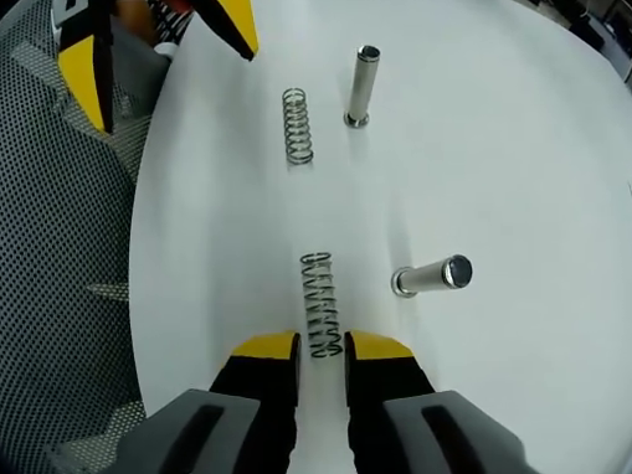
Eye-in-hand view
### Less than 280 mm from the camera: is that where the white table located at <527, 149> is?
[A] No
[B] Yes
[B]

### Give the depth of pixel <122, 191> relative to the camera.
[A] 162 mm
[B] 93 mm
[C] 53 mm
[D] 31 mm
[A]

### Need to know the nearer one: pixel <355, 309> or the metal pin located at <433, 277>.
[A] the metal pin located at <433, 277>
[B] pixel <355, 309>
[A]

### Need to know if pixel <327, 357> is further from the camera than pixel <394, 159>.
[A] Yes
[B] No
[B]

